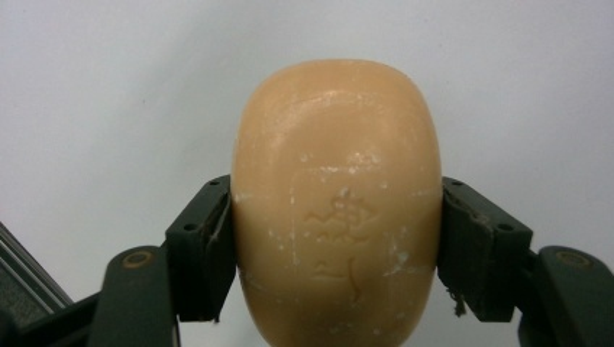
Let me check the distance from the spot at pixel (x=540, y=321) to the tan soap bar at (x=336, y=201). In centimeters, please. About 4.8 cm apart.
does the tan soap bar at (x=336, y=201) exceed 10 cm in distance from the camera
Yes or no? No.
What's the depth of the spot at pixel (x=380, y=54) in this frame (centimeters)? It's roughly 15.3 cm from the lens.
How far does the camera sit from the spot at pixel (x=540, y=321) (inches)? I'd estimate 2.5 in.
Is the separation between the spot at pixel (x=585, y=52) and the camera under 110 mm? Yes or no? No.
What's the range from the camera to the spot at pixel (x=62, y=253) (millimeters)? The depth is 185 mm.
